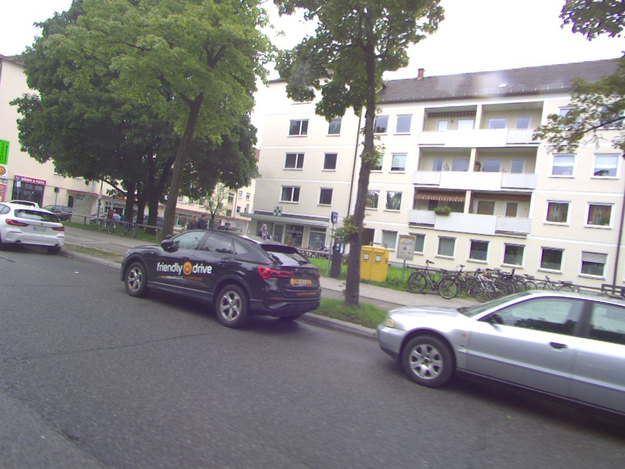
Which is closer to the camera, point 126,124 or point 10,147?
point 126,124

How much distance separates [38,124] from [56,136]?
3.12ft

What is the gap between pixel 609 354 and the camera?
389cm

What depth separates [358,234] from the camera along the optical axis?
8.52 metres

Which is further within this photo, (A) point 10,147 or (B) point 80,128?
(A) point 10,147

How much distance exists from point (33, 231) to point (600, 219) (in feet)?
94.2

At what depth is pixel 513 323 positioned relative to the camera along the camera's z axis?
4.34 m

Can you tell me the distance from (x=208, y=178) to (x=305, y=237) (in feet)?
32.0

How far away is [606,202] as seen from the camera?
23.0 metres

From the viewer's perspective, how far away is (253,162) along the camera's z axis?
27085 mm

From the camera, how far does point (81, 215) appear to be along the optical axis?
28167mm

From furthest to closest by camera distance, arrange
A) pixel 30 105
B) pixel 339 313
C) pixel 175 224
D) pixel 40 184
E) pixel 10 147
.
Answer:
pixel 40 184 → pixel 10 147 → pixel 30 105 → pixel 175 224 → pixel 339 313

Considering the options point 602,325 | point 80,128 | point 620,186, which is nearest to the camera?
point 602,325

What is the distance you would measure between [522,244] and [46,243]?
25.7m

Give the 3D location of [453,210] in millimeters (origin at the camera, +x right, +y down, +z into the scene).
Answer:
(10733, -1719, 29096)

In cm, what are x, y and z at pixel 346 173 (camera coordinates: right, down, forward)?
(287, -492, 3231)

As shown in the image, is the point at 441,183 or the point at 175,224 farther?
the point at 441,183

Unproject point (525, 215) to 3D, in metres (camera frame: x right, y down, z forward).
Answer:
(14.74, -1.26, 26.27)

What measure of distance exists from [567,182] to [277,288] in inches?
977

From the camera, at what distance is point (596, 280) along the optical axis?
22.9m

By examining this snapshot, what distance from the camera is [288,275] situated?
251 inches

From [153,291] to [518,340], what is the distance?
729 centimetres

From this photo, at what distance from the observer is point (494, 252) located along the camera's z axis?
25.9 meters
